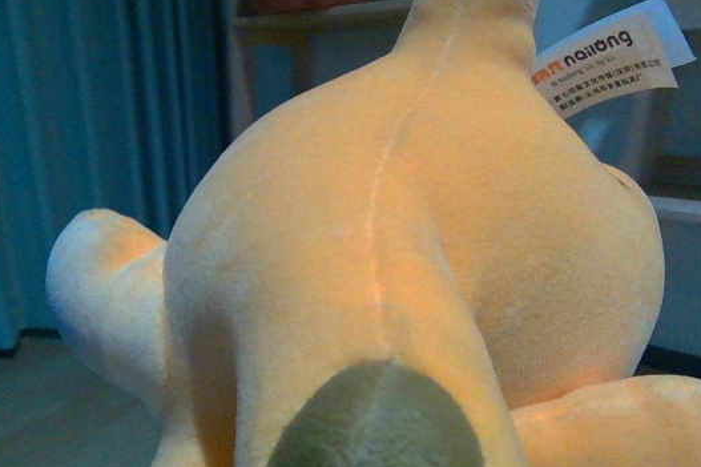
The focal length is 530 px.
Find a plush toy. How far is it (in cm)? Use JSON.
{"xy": [405, 285], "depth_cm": 7.2}
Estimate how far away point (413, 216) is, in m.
0.089
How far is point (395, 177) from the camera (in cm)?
9.5
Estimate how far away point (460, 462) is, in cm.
6.1
